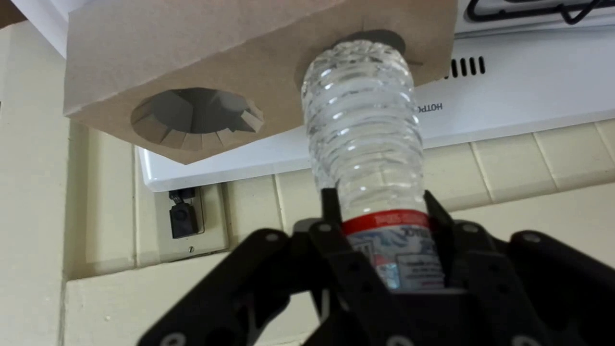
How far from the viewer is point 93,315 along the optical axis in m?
0.357

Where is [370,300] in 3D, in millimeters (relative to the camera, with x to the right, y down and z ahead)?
(14, 30, 83)

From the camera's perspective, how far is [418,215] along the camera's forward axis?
0.459 ft

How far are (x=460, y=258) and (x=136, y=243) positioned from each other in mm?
384

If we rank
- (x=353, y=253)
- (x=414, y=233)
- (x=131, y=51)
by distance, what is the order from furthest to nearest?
(x=131, y=51), (x=414, y=233), (x=353, y=253)

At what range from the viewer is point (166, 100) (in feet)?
0.836

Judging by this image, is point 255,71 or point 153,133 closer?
point 255,71

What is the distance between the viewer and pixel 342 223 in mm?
143

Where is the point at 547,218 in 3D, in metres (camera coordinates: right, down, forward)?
(0.266, 0.050, 0.395)

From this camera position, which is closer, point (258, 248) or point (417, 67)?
point (258, 248)

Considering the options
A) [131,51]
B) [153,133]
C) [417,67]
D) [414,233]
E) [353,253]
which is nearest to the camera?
[353,253]

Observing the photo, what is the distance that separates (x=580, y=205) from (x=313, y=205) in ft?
0.993

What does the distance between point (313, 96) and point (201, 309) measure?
12.1 centimetres

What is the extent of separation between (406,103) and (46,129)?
17.60 inches

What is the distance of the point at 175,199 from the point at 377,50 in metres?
0.292

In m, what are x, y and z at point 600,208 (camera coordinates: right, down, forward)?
(0.328, 0.039, 0.399)

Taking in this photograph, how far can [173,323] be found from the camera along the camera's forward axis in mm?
82

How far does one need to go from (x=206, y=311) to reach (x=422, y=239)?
83 millimetres

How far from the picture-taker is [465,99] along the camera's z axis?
0.390 metres

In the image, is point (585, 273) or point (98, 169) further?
point (98, 169)

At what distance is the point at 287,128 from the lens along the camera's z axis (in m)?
0.259

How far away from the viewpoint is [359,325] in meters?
0.074

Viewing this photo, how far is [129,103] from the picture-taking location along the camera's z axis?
197 mm
